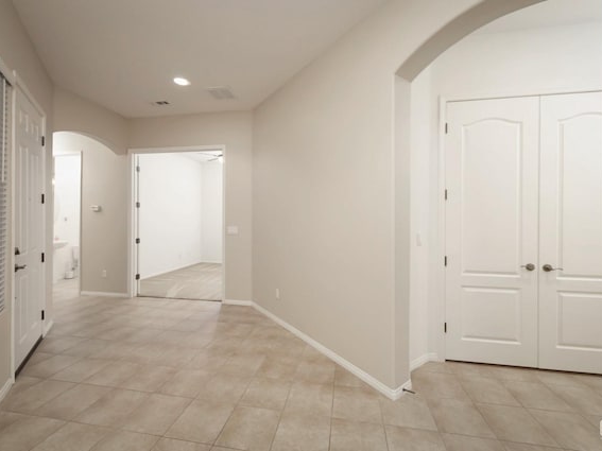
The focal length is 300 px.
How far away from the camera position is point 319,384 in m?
2.38

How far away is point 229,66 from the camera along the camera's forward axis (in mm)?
3332

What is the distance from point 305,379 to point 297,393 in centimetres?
21

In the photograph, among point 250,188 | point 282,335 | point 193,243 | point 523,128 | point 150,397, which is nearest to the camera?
point 150,397

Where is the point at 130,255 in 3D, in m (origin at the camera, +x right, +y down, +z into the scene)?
(-2.84, 0.49, 4.96)

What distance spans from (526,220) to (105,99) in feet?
17.4

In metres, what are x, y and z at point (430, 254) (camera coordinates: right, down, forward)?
(1.23, 0.27, 2.83)

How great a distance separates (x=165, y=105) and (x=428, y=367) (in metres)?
4.77

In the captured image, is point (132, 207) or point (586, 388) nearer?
point (586, 388)

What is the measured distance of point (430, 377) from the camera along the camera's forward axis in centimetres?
253

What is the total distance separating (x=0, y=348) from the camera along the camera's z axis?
2147 mm

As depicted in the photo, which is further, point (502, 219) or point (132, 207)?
point (132, 207)

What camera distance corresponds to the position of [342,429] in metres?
1.88

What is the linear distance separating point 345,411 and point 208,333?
198 cm

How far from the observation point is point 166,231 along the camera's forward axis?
7390 mm

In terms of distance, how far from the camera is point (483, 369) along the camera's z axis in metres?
2.66

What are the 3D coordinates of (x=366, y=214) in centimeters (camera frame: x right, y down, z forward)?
(54, -9, 244)

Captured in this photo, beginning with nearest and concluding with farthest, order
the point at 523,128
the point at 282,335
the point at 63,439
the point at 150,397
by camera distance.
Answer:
the point at 63,439 → the point at 150,397 → the point at 523,128 → the point at 282,335

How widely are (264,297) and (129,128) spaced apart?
3.64 m

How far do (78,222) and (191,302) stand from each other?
14.5 feet

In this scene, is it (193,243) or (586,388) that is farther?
(193,243)

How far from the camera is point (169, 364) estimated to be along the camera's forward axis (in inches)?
107

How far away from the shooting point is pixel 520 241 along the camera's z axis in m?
2.69
